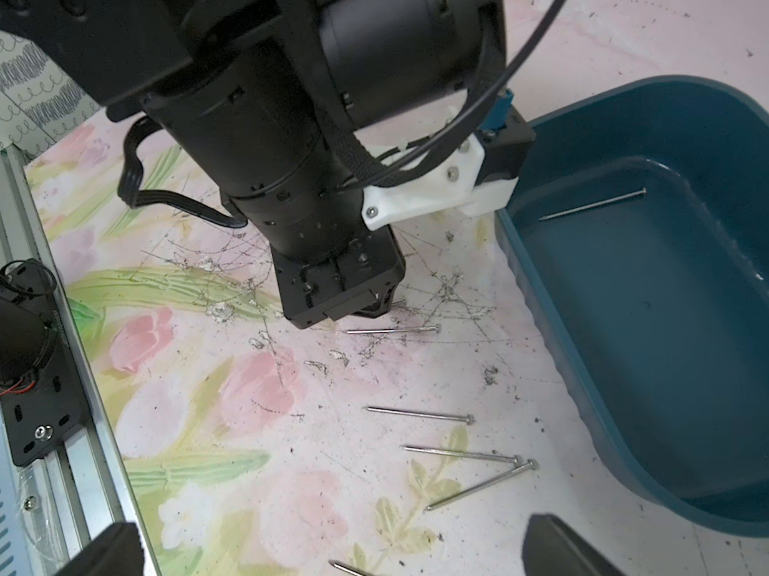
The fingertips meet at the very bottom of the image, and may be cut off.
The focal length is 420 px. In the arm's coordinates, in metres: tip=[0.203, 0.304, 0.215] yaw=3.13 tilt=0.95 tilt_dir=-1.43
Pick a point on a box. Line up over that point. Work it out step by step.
Box: pixel (706, 358)
Spot straight below the gripper: (395, 536)
Error right in the image: about 0.206 m
Error up in the image: about 0.096 m
Image right, in the arm's axes = (cos(yaw), sin(yaw)) = (cos(3.13), sin(3.13)) = (-1.000, 0.012)
Image up, in the arm's axes = (-sin(yaw), cos(yaw)) = (-0.012, -1.000)
Move = error right * image right + error up * image up = 0.206 * (-1.000, 0.012) + 0.096 * (-0.012, -1.000) = (-0.207, -0.094) m
Goal = tip + move = (0.203, 0.304) + (-0.207, -0.094) = (-0.004, 0.210) m
Distance to move = sqrt((-0.207)^2 + (-0.094)^2) = 0.227 m
Lined up before the move (within 0.02 m)? 0.227 >= 0.02, so no
